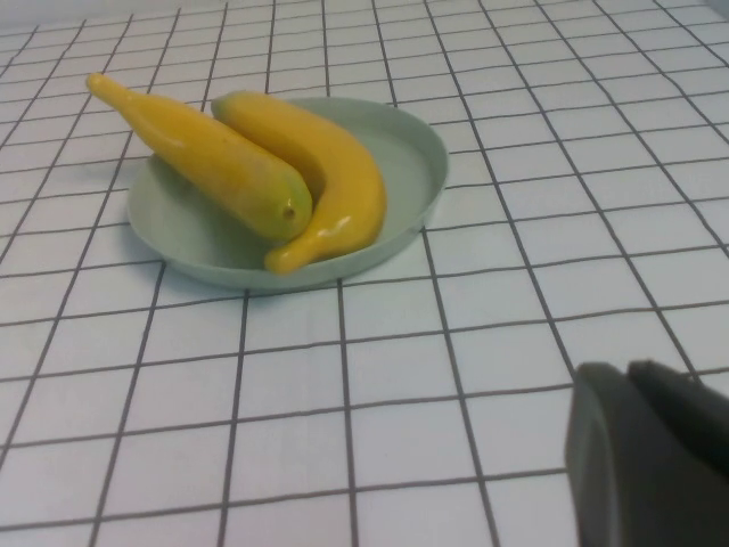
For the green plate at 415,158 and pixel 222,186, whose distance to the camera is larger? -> green plate at 415,158
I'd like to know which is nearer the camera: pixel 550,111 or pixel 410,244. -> pixel 410,244
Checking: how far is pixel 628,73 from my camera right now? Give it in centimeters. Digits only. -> 47
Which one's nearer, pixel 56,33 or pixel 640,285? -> pixel 640,285
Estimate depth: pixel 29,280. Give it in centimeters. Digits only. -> 36
